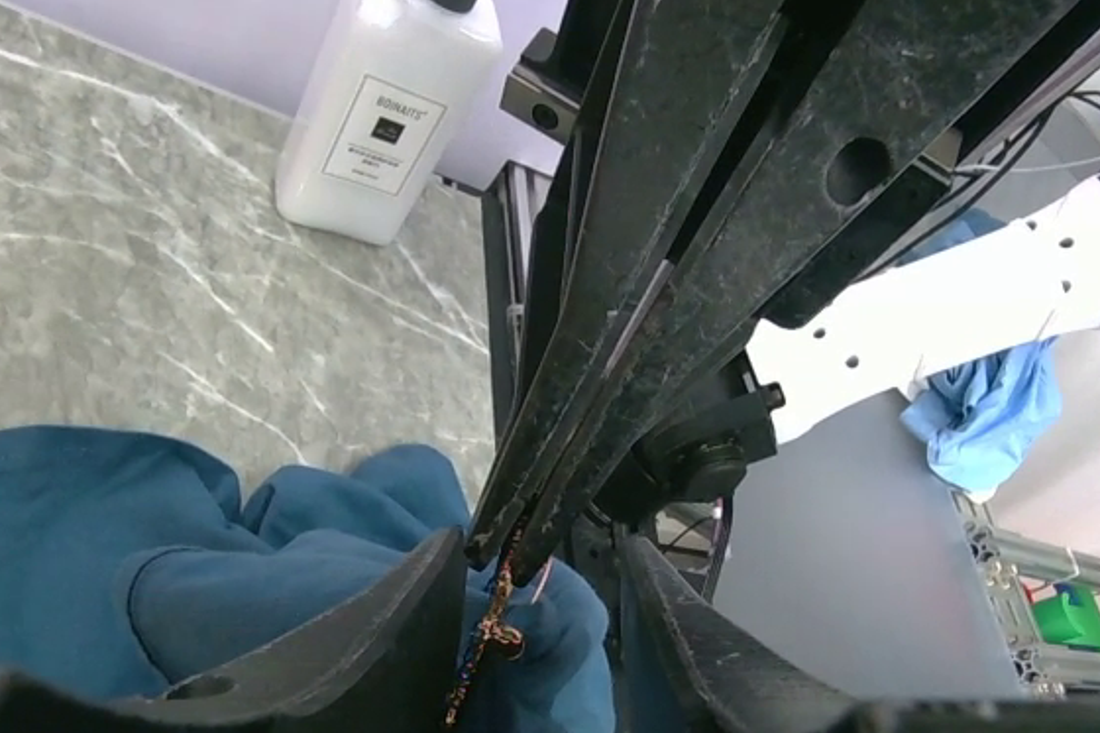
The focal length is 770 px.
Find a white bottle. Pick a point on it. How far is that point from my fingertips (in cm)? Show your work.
Where the fingertips would meet: at (542, 552), depth: about 14.9 cm
White bottle: at (407, 57), depth: about 38.4 cm
Ahead = object depth - fingertip depth = 38.4 - 14.9 = 23.5 cm
Right of the fingertips: about -7.7 cm
Down from the fingertips: about -22.0 cm
Total distance = sqrt(ahead^2 + right^2 + down^2) = sqrt(23.5^2 + (-7.7)^2 + (-22.0)^2) = 33.1 cm
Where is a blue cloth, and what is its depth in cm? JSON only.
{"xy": [97, 513], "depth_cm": 32.8}
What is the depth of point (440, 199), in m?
0.561
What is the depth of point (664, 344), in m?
0.111
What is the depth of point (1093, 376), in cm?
134.6
